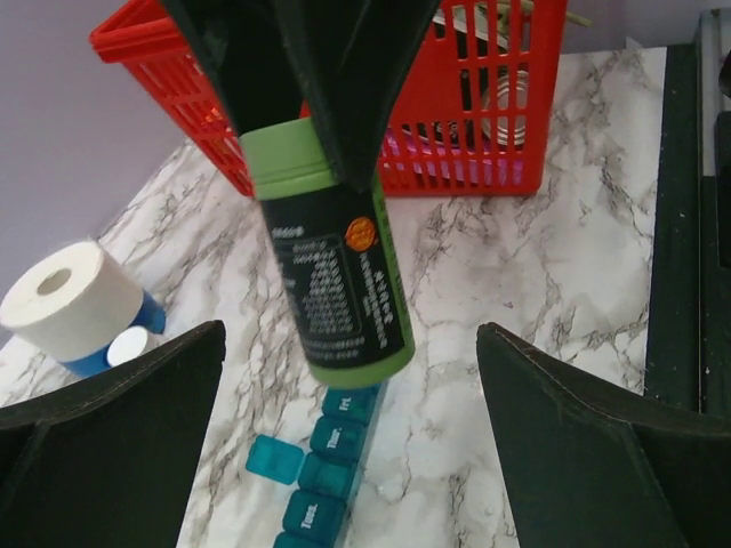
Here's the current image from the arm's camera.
1. Give me the range from the camera to the spot at pixel (616, 230).
Roughly 0.414 metres from the viewpoint.
2. What is the distance between the camera and the tilted green-and-black bottle at pixel (337, 285)?
I'd estimate 0.170 metres.
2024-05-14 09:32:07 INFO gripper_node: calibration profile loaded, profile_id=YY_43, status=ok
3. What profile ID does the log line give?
The profile ID is YY_43.
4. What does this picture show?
It shows a gripper holding a tilted container over a marbled countertop with a basket, a paper roll and a pill organizer on it.
5. Estimate depth: the spot at pixel (122, 396).
Close to 0.089 metres.
6. How much distance separates the camera from the spot at pixel (639, 246)?
About 0.397 metres from the camera.
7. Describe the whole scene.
Dark gripper fingers hold a green and black container above a white marbled surface. A red plastic basket with various items in it stands behind, and a white paper roll is on the left. Below the container is a blue-green pill organizer with an open lid.
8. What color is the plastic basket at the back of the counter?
The basket is red.
